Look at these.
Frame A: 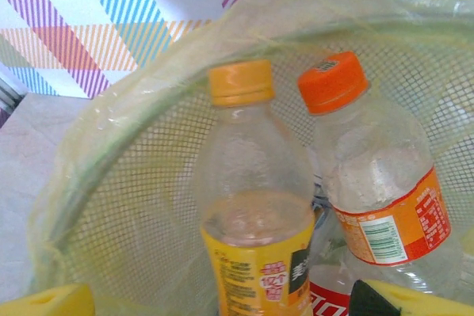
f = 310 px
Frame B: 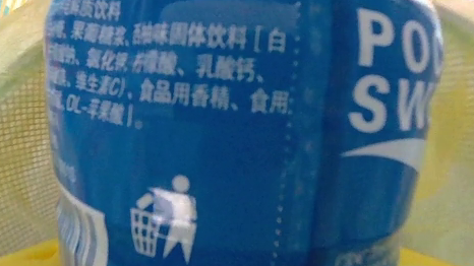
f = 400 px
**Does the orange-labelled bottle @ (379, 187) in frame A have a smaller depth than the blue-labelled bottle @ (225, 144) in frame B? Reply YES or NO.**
NO.

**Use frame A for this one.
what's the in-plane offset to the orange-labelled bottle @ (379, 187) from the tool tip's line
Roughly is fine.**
8 cm right and 0 cm up.

